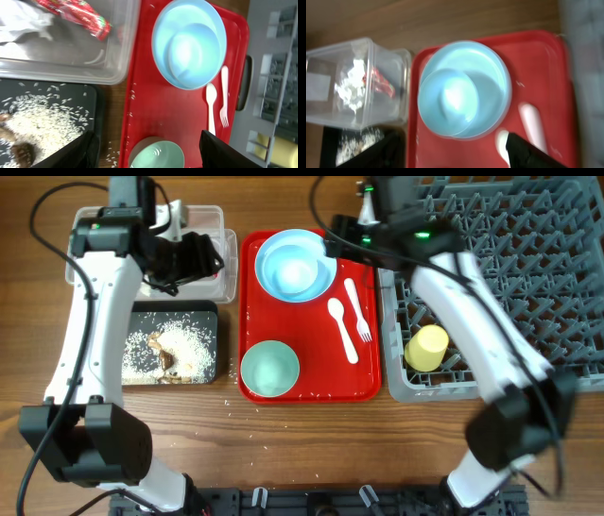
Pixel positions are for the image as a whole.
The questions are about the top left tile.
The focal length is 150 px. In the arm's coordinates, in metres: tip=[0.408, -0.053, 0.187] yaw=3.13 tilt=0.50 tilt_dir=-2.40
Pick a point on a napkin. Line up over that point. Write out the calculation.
Napkin: at (19, 23)
Going straight down, the gripper lands at: (108, 90)
Gap right in the picture ≈ -0.113 m
Gap up in the picture ≈ 0.096 m
Picture right, in the arm's axes = (cos(yaw), sin(yaw)) = (cos(3.13), sin(3.13)) = (-1.000, 0.012)
Picture up, in the arm's axes = (-sin(yaw), cos(yaw)) = (-0.012, -1.000)
Move = gap right · picture right + gap up · picture up = -0.113 · (-1.000, 0.012) + 0.096 · (-0.012, -1.000) = (0.112, -0.097) m
Goal = tip + move = (0.408, -0.053) + (0.112, -0.097) = (0.520, -0.150) m
Distance to move = √(0.112² + (-0.097)²) = 0.148 m
Lined up before the move (within 0.02 m)? 0.148 ≥ 0.02, so no
